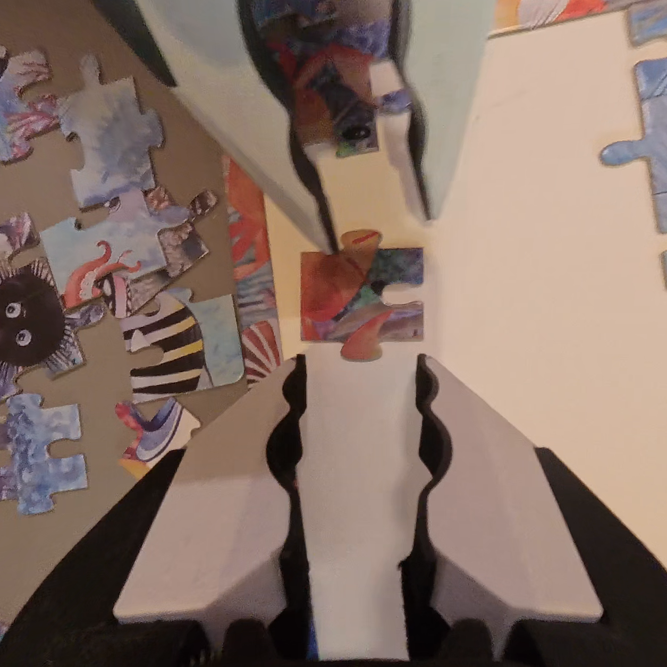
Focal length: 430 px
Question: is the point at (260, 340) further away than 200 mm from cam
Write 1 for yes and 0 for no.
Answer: 0

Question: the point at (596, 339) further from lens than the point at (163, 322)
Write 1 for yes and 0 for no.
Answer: 0

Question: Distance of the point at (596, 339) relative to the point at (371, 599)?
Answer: 125 mm

